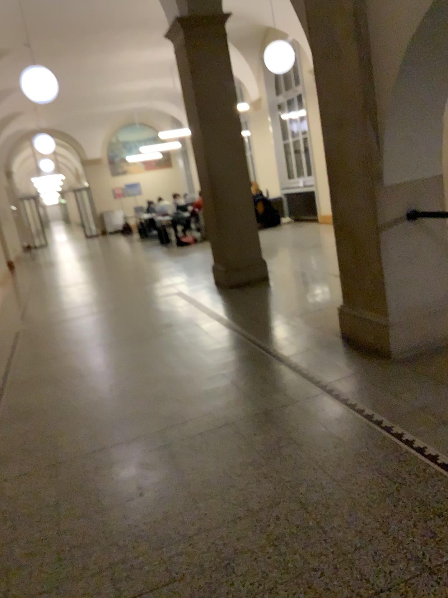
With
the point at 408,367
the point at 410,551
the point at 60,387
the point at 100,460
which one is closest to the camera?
the point at 410,551

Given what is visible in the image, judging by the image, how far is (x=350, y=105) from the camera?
10.6ft

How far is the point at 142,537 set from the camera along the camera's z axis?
2.09 metres

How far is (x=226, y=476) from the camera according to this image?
7.87 feet

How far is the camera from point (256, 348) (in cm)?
410

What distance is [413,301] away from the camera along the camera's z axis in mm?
3389

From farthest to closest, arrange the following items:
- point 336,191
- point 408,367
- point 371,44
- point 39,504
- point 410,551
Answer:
point 336,191, point 408,367, point 371,44, point 39,504, point 410,551

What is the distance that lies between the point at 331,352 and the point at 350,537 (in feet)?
6.29

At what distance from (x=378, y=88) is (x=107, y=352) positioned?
314 cm

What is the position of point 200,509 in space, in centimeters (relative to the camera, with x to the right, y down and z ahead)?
(-10, 95, 219)

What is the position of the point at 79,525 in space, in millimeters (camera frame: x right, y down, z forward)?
(-641, 1040, 2234)

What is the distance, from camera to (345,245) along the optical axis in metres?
3.51

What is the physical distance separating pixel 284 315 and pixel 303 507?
9.18 ft

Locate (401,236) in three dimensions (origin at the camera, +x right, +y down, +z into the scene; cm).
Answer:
(119, -38, 333)

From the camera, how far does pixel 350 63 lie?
313cm

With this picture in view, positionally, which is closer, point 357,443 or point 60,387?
point 357,443

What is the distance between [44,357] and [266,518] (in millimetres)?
3353

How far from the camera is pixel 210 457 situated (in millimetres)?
2594

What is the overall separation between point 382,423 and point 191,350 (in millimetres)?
2057

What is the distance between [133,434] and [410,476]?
5.23 ft

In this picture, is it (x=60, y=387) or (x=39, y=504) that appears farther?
(x=60, y=387)

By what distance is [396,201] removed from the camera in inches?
129

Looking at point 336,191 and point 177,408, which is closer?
point 177,408
